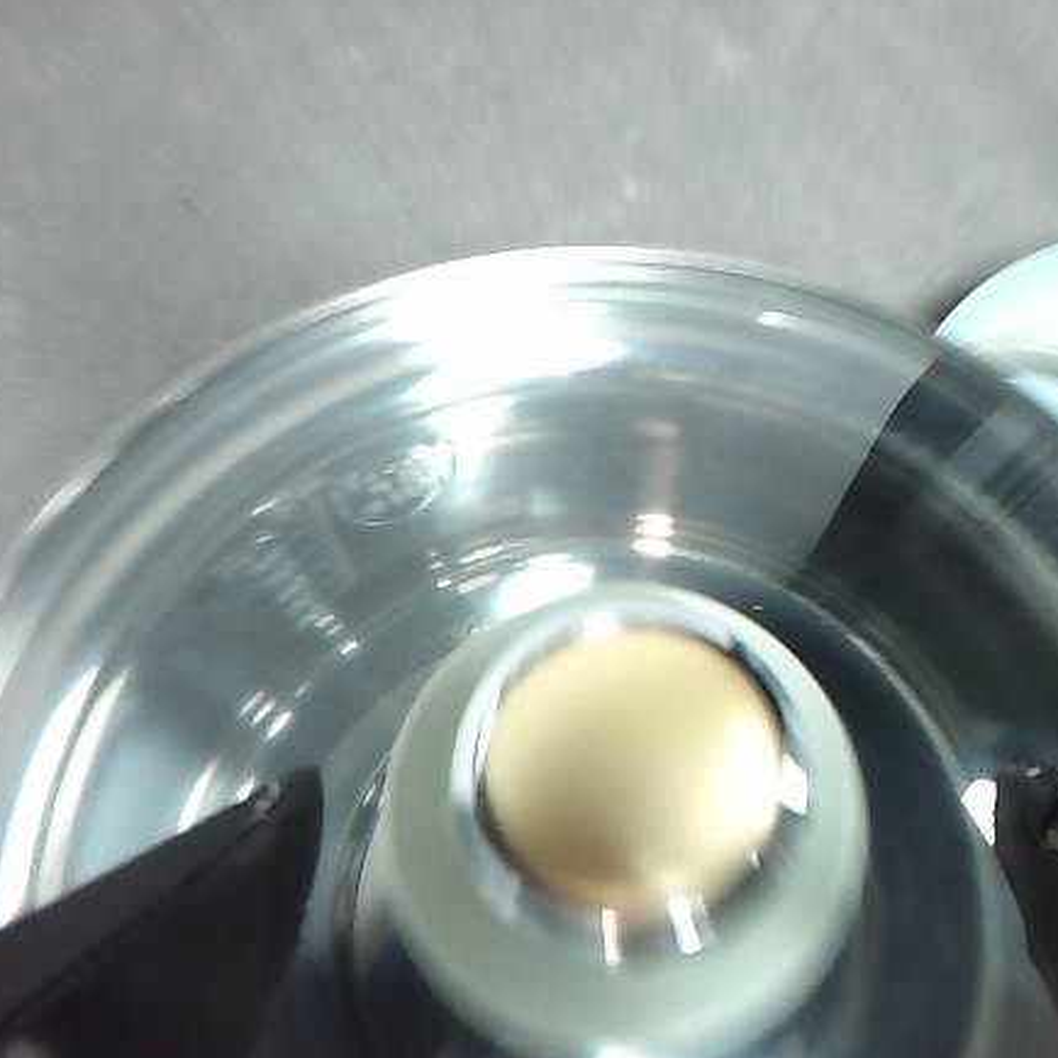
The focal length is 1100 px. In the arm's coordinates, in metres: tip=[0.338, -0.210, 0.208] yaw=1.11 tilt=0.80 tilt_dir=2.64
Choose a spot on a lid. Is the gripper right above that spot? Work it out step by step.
Lid: pixel (357, 622)
Going straight down, the gripper lands at: (663, 799)
Gap right in the image ≈ -0.065 m
Gap up in the image ≈ 0.064 m
Image right, in the arm's axes = (cos(yaw), sin(yaw)) = (cos(1.11), sin(1.11)) = (0.445, 0.896)
Image up, in the arm's axes = (-sin(yaw), cos(yaw)) = (-0.896, 0.445)
Move = gap right × image right + gap up × image up = -0.065 × (0.445, 0.896) + 0.064 × (-0.896, 0.445) = (-0.086, -0.030) m
Goal = tip + move = (0.338, -0.210) + (-0.086, -0.030) = (0.252, -0.240) m
Length of the move = √((-0.086)² + (-0.030)²) = 0.091 m
Lined up (within 0.02 m)? 0.091 ≥ 0.02, so no
